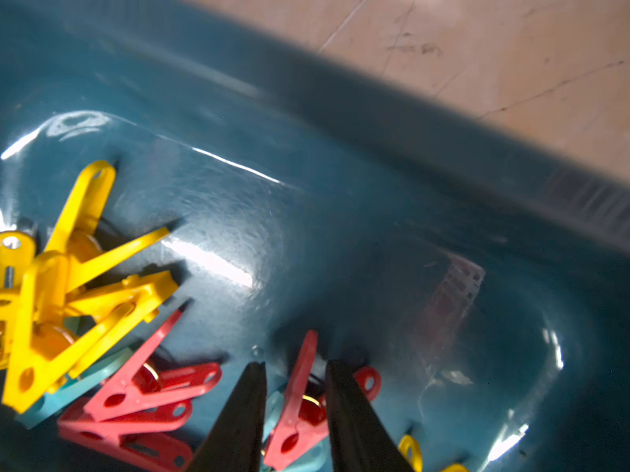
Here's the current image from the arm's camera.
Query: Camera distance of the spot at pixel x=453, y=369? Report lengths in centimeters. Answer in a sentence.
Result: The spot at pixel x=453, y=369 has a depth from the camera of 10.8 cm.
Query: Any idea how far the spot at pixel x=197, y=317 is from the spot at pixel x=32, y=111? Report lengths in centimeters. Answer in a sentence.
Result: The real-world distance between the spot at pixel x=197, y=317 and the spot at pixel x=32, y=111 is approximately 8.8 cm.
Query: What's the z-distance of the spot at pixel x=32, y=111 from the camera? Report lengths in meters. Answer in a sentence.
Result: The spot at pixel x=32, y=111 lies at roughly 0.082 m from the camera.
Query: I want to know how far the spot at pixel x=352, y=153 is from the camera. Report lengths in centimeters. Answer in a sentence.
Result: The distance between the lens and the spot at pixel x=352, y=153 is 9.1 cm.
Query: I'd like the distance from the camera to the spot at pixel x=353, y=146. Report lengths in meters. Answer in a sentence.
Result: The z-distance from the camera to the spot at pixel x=353, y=146 is 0.091 m.
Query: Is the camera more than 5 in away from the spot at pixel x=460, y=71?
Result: No.
